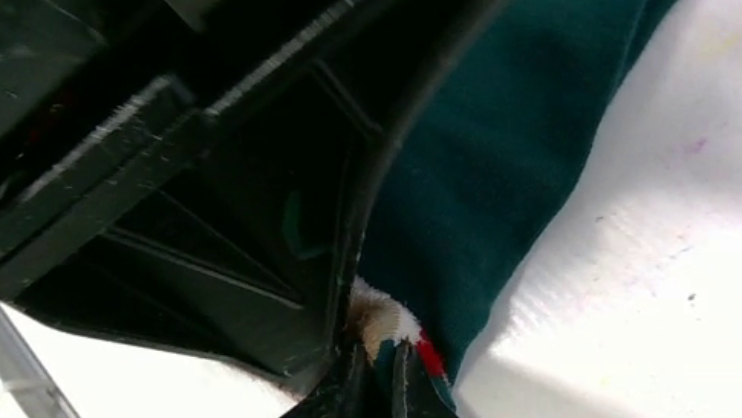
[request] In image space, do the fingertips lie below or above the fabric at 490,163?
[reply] below
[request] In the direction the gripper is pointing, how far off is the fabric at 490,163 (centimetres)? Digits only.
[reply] 5
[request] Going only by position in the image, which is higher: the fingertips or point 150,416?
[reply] the fingertips
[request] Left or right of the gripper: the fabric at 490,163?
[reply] right
